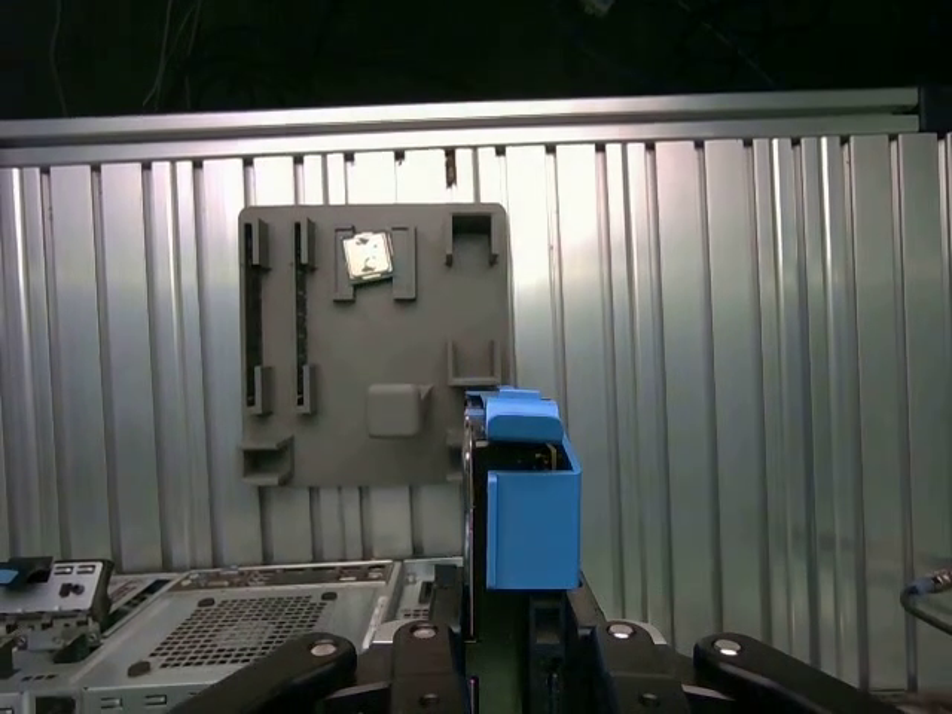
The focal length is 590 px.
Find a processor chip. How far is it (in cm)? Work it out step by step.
Pixel: (368, 252)
Opposite edges: (365, 232), (371, 280)
Apparent size = sqrt((371 - 365)^2 + (280 - 232)^2) = 48 px
True size ≈ 3.7 cm
Depth = focal length * true size / apparent size = 590 * 3.7 / 48 = 45.5 cm
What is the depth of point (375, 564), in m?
0.445
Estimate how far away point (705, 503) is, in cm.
47.1
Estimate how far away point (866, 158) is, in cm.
47.2
